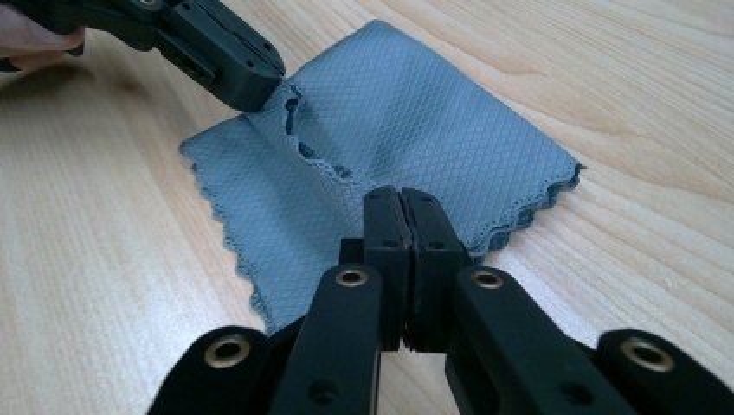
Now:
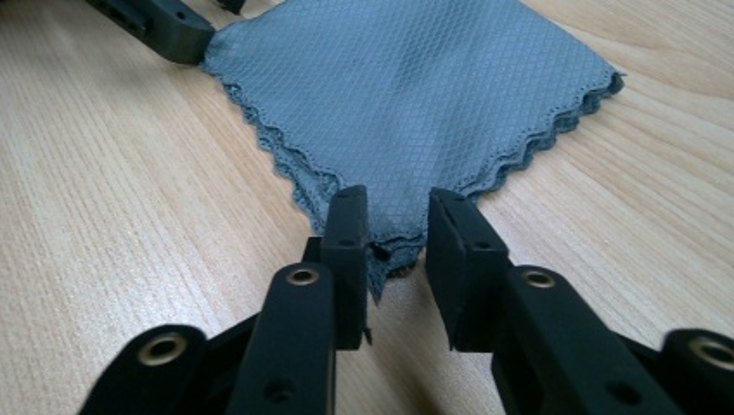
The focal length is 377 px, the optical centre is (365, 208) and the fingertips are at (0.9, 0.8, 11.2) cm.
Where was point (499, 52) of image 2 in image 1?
[466, 143]
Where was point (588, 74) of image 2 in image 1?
[552, 165]
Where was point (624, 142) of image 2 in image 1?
[578, 240]
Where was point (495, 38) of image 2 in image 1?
[463, 128]
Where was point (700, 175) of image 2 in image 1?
[652, 277]
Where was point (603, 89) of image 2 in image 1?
[566, 181]
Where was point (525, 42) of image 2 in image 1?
[492, 131]
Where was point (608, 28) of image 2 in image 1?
[572, 112]
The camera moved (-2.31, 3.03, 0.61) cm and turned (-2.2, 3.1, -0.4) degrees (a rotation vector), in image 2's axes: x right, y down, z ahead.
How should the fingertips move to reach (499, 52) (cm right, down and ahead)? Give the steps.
Same point in image 1: (466, 143)
Lens distortion: small
Without the rotation = (466, 143) rotated by (2.2, -3.1, 0.4) degrees = (446, 130)
Shift in y = 130 - 52 = 78 px
Pixels from centre = 130 - 208 = -78 px
Depth = (focal length * move down - pixels from centre * move ahead) / shift = (377 * 3.03 - (-78) * 0.61) / 78 = (1142.31 - (-47.58)) / 78 = 1189.89 / 78 = 15.3 cm
Right of the camera = (x - centre x) * depth / focal length = (499 - 365) * 15.3 / 377 = 5.4 cm
Down from the camera = (y - centre y) * depth / focal length = (52 - 208) * 15.3 / 377 = -6.3 cm
From the fingertips = (right, down, depth) - fingertips = (5.4, -6.3, 15.3) - (0.9, 0.8, 11.2) = (4.5, -7.1, 4.1) cm
Between the fingers? no
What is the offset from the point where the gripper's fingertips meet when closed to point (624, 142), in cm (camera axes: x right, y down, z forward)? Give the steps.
Same point in image 1: (578, 240)
Lens distortion: small
Without the rotation = (578, 240) rotated by (2.2, -3.1, 0.4) degrees = (551, 226)
Shift in y = 226 - 142 = 84 px
Pixels from centre = 226 - 208 = 18 px
Depth = (focal length * move down - pixels from centre * move ahead) / shift = (377 * 3.03 - 18 * 0.61) / 84 = (1142.31 - 10.98) / 84 = 1131.33 / 84 = 13.5 cm
Right of the camera = (x - centre x) * depth / focal length = (624 - 365) * 13.5 / 377 = 9.3 cm
Down from the camera = (y - centre y) * depth / focal length = (142 - 208) * 13.5 / 377 = -2.4 cm
From the fingertips = (right, down, depth) - fingertips = (9.3, -2.4, 13.5) - (0.9, 0.8, 11.2) = (8.4, -3.2, 2.3) cm
Between the fingers? no
